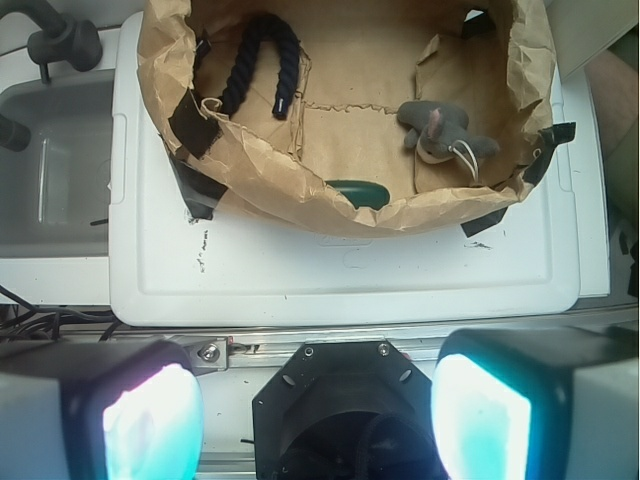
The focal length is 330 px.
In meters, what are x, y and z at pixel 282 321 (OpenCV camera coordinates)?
(-0.018, 0.064, 0.275)

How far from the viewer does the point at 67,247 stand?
297 mm

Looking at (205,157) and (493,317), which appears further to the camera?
(493,317)

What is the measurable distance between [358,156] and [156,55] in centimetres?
17.2

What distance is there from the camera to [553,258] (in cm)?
27.5

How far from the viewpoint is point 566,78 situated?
11.16 inches

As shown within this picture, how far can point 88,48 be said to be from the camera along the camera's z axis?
0.933 feet

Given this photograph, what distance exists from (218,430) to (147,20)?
0.999ft

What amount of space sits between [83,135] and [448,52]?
0.350 m

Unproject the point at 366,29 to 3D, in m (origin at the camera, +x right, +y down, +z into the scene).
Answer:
(0.056, -0.192, 0.285)

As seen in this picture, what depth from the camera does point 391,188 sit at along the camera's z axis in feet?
0.929

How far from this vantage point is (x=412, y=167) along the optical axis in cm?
28.4

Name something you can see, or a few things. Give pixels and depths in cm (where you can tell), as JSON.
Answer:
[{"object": "clear bin", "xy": [51, 169]}, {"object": "bag", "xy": [299, 195], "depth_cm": 16.0}, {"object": "gray animal", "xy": [442, 131], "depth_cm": 23.6}]

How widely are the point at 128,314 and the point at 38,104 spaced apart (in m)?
0.236

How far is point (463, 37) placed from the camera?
10.99 inches

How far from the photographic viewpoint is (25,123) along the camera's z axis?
31.0 centimetres

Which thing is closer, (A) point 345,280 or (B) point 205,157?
(B) point 205,157
